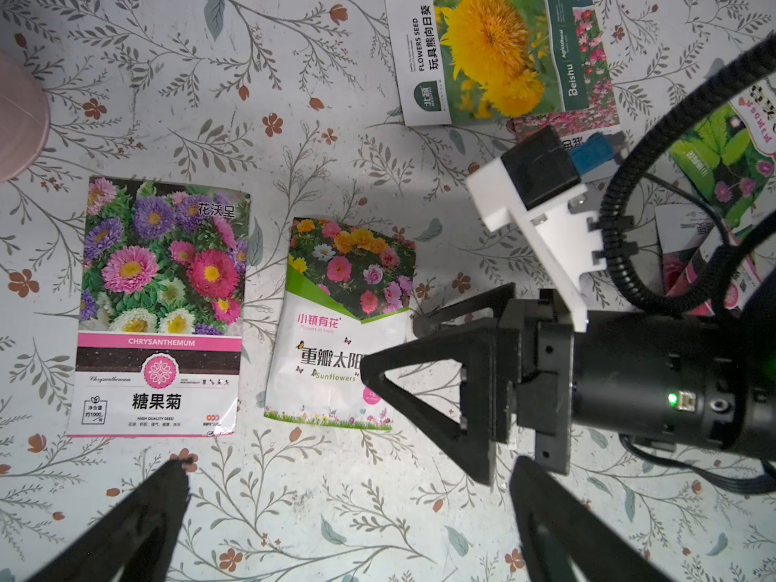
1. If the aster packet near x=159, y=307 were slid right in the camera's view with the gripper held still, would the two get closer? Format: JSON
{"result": "yes"}
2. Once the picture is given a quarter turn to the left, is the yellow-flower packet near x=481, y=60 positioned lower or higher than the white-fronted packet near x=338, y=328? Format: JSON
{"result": "higher"}
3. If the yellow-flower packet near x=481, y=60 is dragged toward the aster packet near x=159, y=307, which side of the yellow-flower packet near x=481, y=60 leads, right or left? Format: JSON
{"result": "left"}
